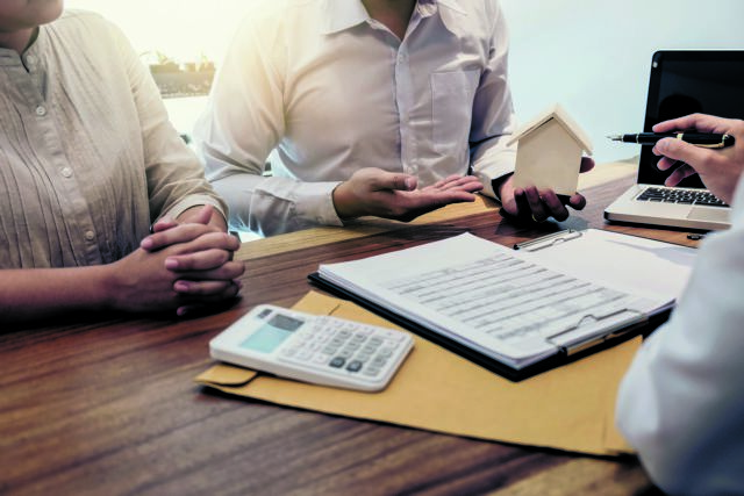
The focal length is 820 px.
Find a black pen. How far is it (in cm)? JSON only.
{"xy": [682, 136], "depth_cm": 89.9}
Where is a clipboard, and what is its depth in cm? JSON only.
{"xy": [563, 352], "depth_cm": 61.6}
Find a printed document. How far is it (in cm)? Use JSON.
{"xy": [521, 289], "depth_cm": 71.3}
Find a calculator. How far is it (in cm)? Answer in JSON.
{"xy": [314, 349], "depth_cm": 62.7}
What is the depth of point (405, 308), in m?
0.688
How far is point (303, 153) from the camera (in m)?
1.203
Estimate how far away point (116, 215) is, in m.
0.958
